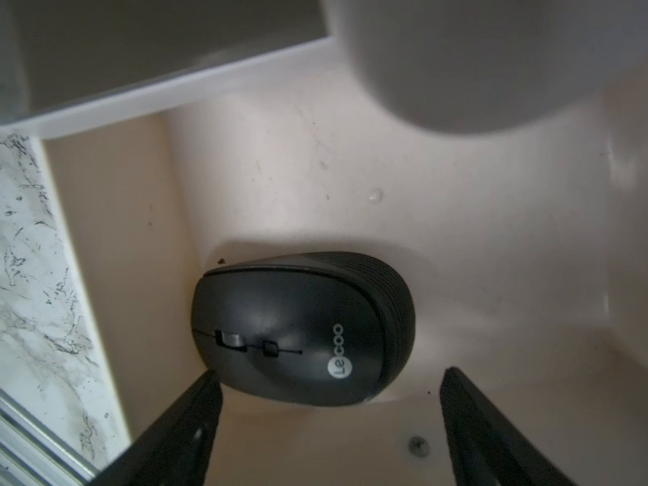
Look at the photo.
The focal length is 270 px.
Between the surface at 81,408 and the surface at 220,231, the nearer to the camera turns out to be the surface at 220,231.
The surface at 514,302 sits 12.8 cm from the camera.
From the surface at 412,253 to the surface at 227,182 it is 9.0 cm.
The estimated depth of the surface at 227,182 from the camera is 12.5 cm.
